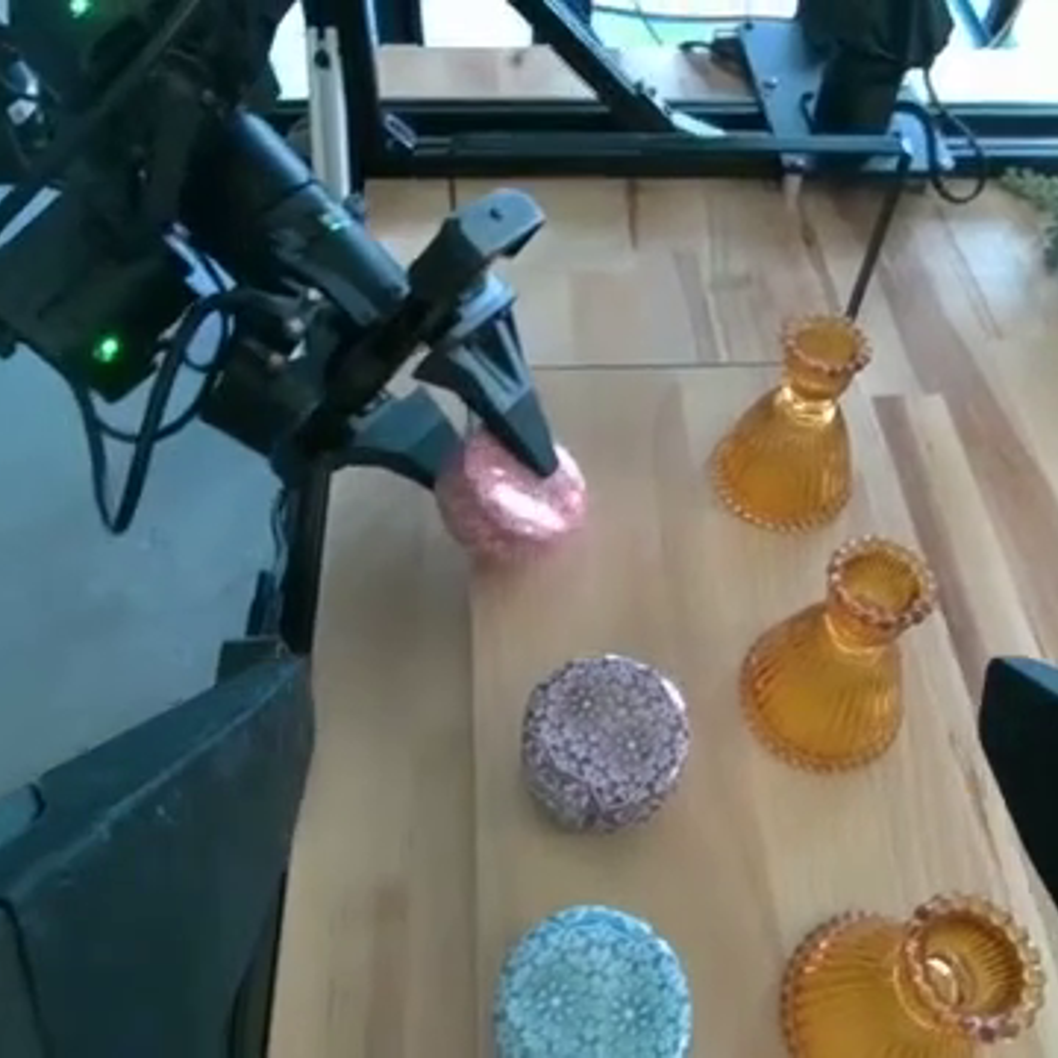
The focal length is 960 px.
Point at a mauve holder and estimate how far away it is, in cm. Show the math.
Position in the image: (603, 733)
Edge pixels: (605, 656), (605, 830)
Size in the image = 830 - 656 = 174 px
Actual size ≈ 6.5 cm
Depth = focal length × actual size / size in the image = 960 × 6.5 / 174 = 35.9 cm
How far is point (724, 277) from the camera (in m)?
0.64
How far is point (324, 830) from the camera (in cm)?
40.9
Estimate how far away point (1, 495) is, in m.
1.52
